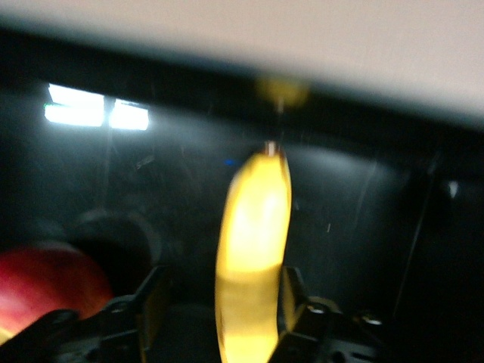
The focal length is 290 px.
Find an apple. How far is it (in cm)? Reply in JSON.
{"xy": [46, 276], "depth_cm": 13.4}
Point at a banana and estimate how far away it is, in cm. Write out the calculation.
Position in the image: (258, 204)
Edges: (218, 249), (283, 255)
Apparent size = √((283 − 218)² + (255 − 249)²) = 65 px
Real size ≈ 3.3 cm
Distance from the camera = focal length × real size ÷ apparent size = 290 × 3.3 ÷ 65 = 14.7 cm
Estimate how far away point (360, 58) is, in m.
0.167
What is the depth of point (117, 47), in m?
0.136
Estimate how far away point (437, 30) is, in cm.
16.6
